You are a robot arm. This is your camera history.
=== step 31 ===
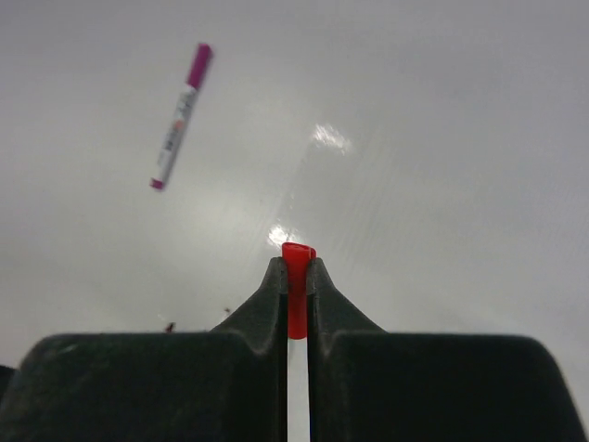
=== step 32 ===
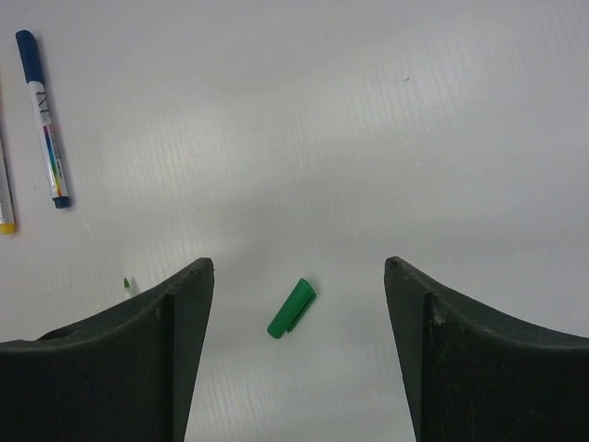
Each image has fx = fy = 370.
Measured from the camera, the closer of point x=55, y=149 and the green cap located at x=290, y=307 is the green cap located at x=290, y=307.
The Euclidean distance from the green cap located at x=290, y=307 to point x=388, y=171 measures 10.6 cm.
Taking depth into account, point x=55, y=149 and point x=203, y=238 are 14.1 cm apart.
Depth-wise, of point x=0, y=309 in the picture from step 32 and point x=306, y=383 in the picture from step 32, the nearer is point x=306, y=383 in the picture from step 32.
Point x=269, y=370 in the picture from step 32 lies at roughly 23.9 cm from the camera.
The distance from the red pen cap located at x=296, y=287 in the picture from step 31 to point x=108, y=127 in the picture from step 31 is 31.3 cm.
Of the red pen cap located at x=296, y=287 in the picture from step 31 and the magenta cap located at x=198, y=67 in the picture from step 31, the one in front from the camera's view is the red pen cap.
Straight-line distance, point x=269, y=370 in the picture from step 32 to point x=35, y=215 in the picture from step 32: 22.0 cm.
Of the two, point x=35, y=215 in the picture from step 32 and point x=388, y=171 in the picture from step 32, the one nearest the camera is point x=388, y=171 in the picture from step 32.
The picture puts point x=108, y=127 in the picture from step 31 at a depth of 35.2 cm.
